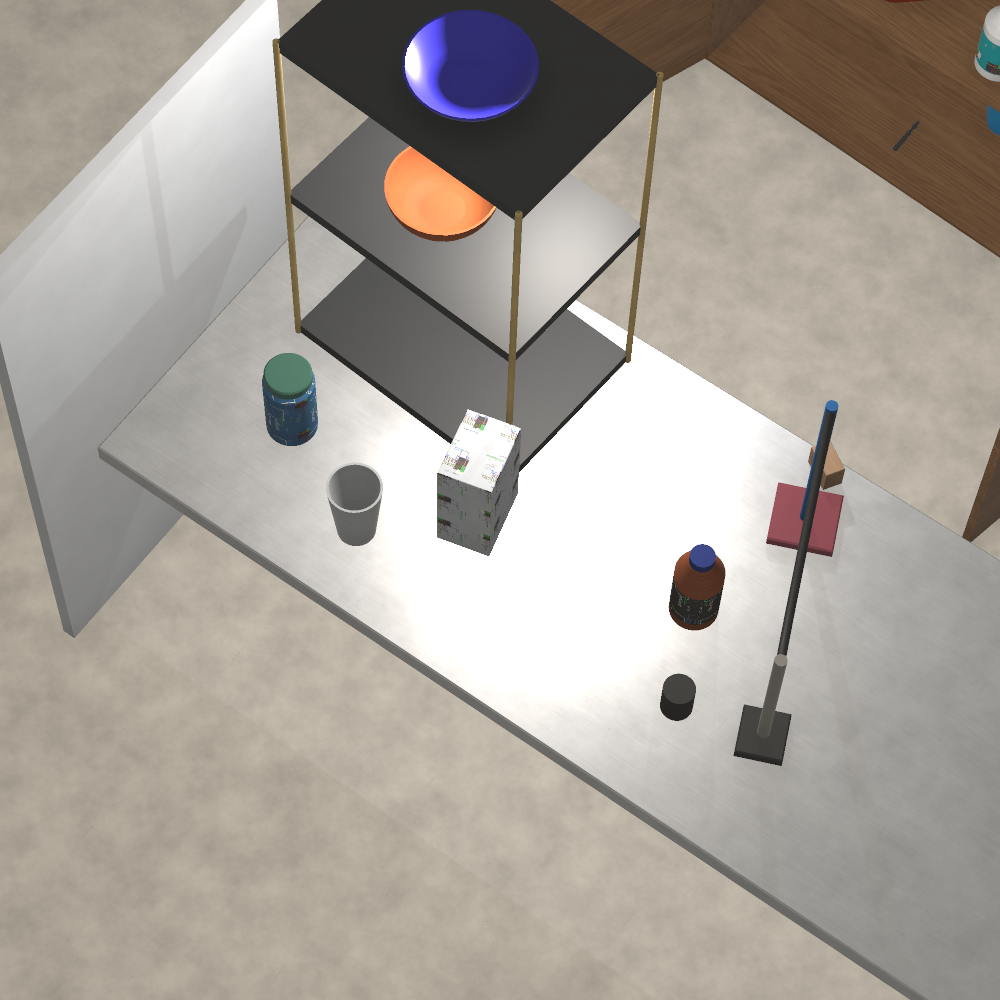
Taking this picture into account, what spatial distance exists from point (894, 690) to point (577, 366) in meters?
0.563

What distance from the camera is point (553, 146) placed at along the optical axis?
306.6 centimetres

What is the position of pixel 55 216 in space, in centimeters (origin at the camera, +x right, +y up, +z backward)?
(-51.8, 33.0, -341.3)

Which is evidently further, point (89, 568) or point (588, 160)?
point (588, 160)

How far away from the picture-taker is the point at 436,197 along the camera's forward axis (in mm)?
3371

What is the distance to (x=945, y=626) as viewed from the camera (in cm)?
346.5

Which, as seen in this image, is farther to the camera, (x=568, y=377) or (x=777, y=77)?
(x=777, y=77)

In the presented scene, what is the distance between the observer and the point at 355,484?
11.380 feet

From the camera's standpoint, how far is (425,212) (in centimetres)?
336.1

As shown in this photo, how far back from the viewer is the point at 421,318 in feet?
11.921

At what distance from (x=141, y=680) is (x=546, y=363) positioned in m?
0.890

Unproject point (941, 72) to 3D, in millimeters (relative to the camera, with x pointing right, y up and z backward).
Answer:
(645, 625, -4281)

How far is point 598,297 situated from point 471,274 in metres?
1.154

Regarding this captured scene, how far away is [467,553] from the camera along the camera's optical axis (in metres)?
3.499

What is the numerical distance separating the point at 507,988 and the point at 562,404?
0.858 metres

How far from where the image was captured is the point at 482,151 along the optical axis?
3062mm

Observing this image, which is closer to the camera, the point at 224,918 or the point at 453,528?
the point at 453,528
